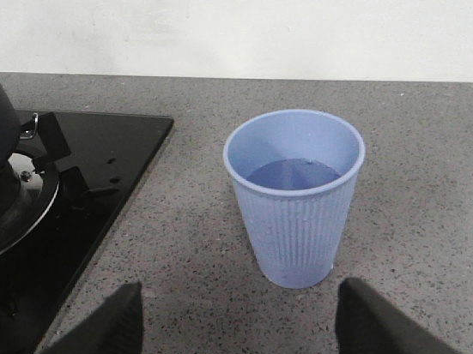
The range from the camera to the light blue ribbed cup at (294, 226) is 23.7 centimetres.
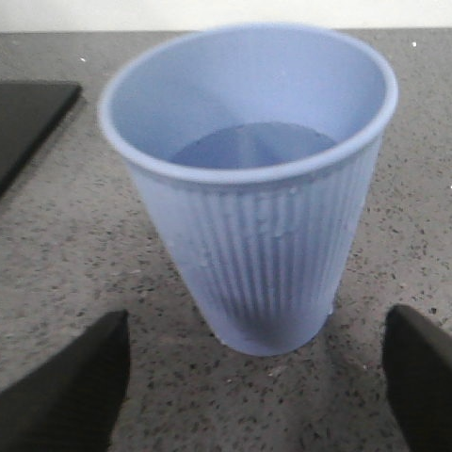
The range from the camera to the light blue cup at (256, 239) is 11.9 centimetres.
